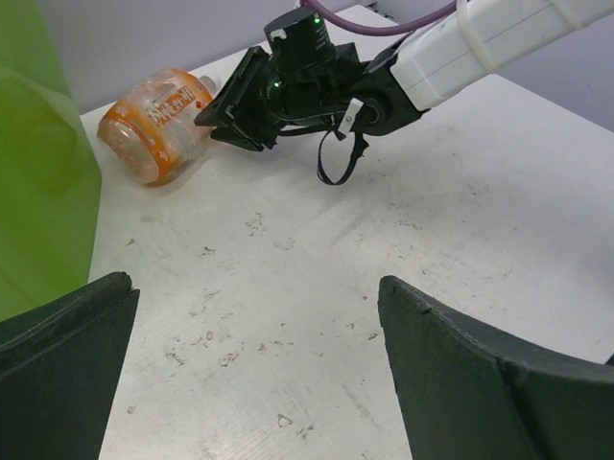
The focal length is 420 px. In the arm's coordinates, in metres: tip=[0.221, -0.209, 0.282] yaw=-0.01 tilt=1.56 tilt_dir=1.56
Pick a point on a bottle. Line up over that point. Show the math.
Bottle: at (150, 133)
Going straight down, the gripper lands at: (266, 447)
Error right in the picture ≈ -0.147 m
Error up in the picture ≈ 0.340 m
Picture right, in the arm's axes = (cos(yaw), sin(yaw)) = (cos(-0.01), sin(-0.01)) = (1.000, -0.010)
Picture up, in the arm's axes = (-sin(yaw), cos(yaw)) = (0.010, 1.000)
Move = error right × picture right + error up × picture up = -0.147 × (1.000, -0.010) + 0.340 × (0.010, 1.000) = (-0.144, 0.341) m
Goal = tip + move = (0.221, -0.209) + (-0.144, 0.341) = (0.077, 0.132) m
Length of the move = √((-0.144)² + 0.341²) = 0.370 m
Lined up already (within 0.02 m)? 0.370 ≥ 0.02, so no
